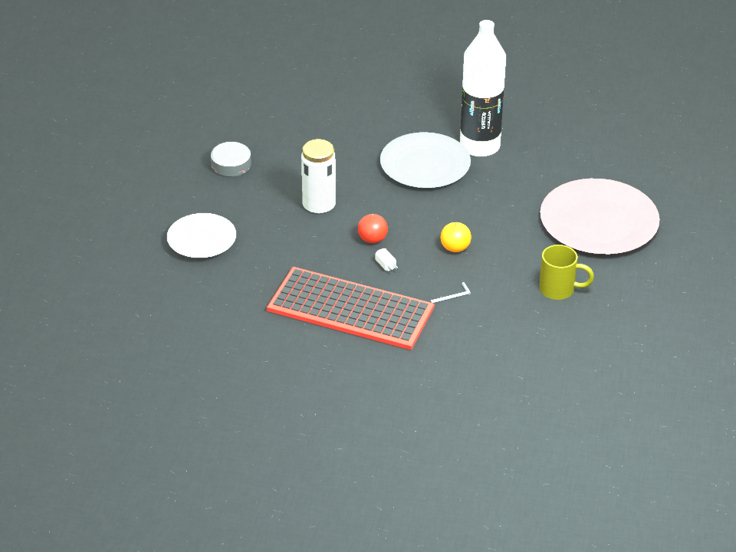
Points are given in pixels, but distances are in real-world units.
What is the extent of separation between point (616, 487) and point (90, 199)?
130.0cm

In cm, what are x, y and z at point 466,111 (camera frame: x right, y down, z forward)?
(21.0, -35.0, 392.1)

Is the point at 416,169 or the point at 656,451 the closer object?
the point at 656,451

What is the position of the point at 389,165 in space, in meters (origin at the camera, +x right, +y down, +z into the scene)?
(0.045, -0.235, 3.931)

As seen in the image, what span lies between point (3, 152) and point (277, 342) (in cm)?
85.6

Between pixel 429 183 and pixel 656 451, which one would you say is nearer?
pixel 656 451

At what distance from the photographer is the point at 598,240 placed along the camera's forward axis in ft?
12.35

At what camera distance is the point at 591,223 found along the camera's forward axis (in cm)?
380.5

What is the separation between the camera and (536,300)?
142.96 inches

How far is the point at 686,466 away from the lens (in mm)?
3301

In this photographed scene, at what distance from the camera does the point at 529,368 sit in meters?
3.49

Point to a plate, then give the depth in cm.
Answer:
[425, 159], 396.3 cm

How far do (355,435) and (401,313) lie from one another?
12.72 inches

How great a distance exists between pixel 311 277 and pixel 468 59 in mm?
586

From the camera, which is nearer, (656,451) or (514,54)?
(656,451)

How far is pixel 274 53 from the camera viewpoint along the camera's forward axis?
426.8 centimetres

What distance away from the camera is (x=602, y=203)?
151.73 inches

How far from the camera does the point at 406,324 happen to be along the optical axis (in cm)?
355.7

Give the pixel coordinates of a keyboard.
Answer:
[351,307]
